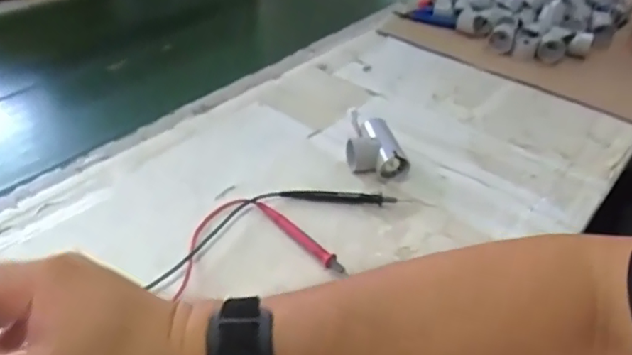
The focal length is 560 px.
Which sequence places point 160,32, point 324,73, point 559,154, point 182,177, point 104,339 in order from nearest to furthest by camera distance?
point 104,339 < point 182,177 < point 559,154 < point 324,73 < point 160,32

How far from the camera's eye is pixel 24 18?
0.887 meters

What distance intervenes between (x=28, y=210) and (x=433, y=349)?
0.405 m

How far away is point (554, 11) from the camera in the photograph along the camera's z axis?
0.854m

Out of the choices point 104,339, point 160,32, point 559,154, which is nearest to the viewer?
point 104,339

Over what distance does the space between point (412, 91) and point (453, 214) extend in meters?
0.235

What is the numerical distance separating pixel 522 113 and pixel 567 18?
0.867ft

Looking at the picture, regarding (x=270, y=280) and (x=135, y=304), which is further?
(x=270, y=280)

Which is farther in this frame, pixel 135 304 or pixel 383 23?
pixel 383 23

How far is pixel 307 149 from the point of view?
2.048ft

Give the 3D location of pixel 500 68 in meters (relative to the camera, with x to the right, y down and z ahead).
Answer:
(0.260, -0.154, 0.791)

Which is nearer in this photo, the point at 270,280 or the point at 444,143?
the point at 270,280

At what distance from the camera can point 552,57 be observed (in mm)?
818

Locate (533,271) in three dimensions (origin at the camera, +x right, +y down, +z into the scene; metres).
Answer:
(0.113, 0.049, 0.291)

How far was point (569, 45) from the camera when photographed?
82.1 centimetres

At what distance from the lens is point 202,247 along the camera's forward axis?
1.646 feet

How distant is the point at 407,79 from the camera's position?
2.520 ft

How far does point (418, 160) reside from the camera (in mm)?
620

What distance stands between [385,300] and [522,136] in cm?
43.3

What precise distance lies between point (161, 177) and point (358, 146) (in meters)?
0.207

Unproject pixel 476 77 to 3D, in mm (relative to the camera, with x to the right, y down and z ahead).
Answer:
(217, -136, 759)

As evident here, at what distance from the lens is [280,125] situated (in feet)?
2.153

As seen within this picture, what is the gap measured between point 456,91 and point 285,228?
1.106 feet
